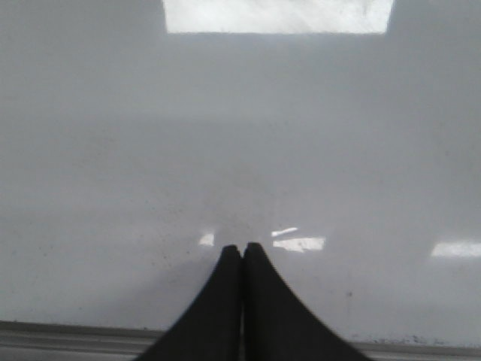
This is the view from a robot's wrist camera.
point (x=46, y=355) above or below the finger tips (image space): below
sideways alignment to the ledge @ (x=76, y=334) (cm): 6 to the left
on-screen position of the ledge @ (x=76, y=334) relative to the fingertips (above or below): below
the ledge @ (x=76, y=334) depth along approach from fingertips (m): 0.01
